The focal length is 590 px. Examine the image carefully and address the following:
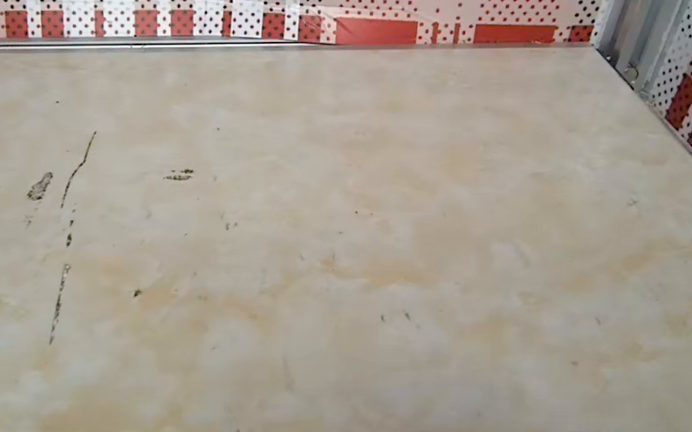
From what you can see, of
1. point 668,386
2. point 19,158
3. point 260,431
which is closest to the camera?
point 260,431

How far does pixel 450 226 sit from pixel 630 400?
104 millimetres

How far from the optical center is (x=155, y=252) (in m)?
0.28

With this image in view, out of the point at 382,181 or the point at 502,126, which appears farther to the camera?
the point at 502,126

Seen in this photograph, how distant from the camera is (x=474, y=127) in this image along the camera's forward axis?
376 mm

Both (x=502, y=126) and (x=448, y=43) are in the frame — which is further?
(x=448, y=43)

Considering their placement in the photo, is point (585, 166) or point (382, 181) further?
point (585, 166)

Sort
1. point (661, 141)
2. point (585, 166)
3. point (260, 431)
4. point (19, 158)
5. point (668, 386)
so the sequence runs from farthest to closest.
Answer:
point (661, 141) → point (585, 166) → point (19, 158) → point (668, 386) → point (260, 431)

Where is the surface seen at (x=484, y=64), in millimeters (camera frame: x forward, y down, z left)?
(435, -106, -99)

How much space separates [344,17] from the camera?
478mm

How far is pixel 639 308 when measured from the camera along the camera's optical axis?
0.28m

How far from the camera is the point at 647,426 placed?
24.3cm

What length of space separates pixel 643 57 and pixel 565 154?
0.18m

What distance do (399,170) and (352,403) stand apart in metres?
0.14

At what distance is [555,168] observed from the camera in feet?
1.16

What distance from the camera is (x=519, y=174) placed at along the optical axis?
1.132 ft

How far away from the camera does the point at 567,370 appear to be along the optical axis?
10.12 inches

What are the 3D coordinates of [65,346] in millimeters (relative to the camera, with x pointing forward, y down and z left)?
(239, 50, 118)

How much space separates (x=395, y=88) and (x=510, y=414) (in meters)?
0.23

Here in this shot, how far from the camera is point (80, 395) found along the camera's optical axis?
8.86 inches

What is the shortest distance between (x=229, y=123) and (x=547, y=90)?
0.22 meters

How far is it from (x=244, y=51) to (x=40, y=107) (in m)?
0.15

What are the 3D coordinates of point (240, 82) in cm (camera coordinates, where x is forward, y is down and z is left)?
(39.4, -8.8, 7.4)
